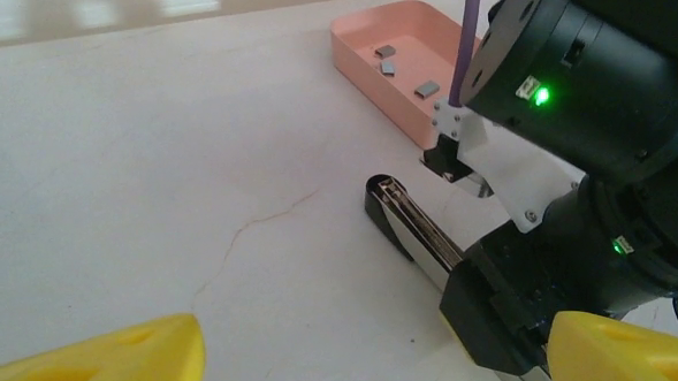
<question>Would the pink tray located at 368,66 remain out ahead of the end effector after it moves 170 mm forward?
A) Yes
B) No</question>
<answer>A)</answer>
